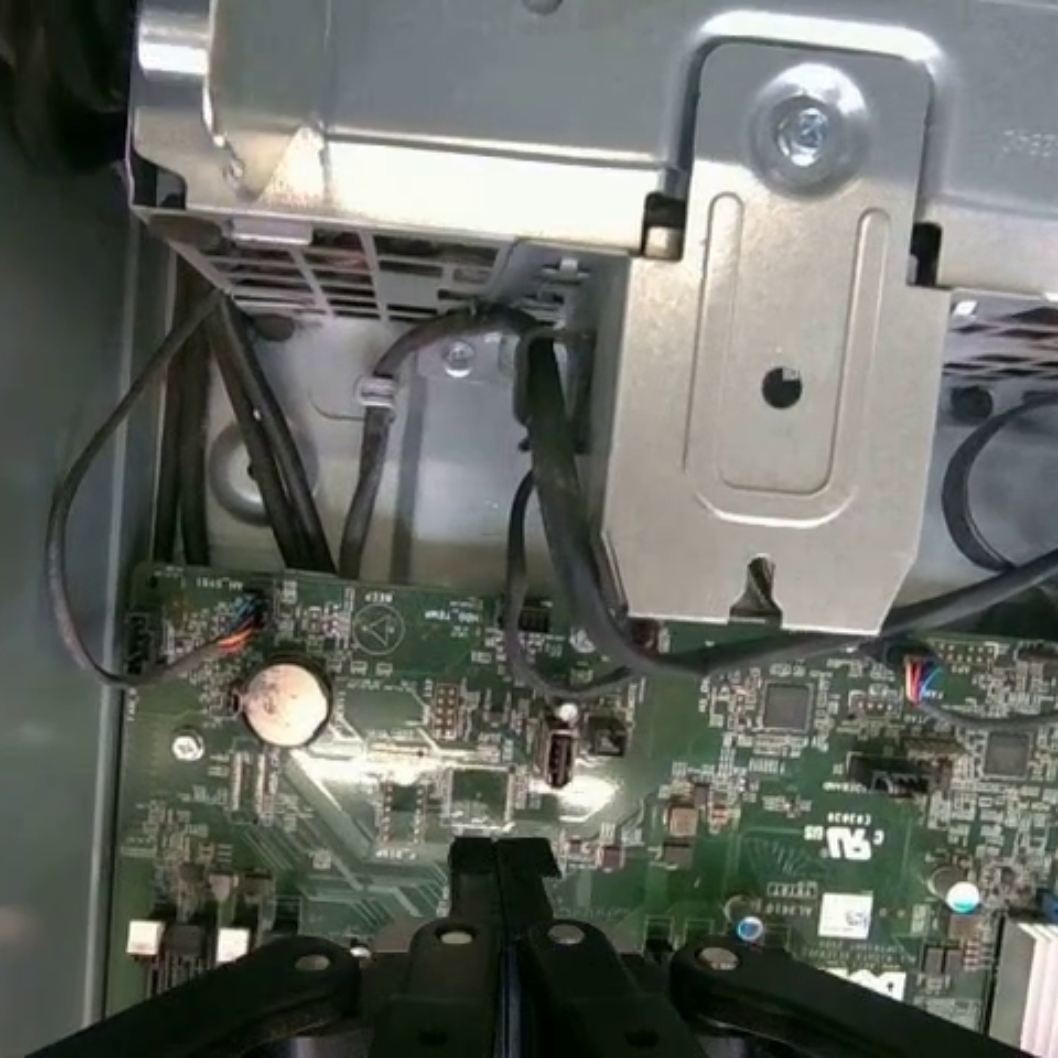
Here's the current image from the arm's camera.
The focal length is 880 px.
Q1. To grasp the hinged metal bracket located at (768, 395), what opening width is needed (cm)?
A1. 5.0 centimeters

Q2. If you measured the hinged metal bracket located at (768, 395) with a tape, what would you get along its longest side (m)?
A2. 0.074 meters

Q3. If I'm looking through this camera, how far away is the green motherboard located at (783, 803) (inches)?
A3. 8.7 inches

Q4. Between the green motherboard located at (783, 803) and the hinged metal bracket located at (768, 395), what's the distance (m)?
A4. 0.133 meters

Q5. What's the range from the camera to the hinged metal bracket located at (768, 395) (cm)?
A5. 12.9 centimeters

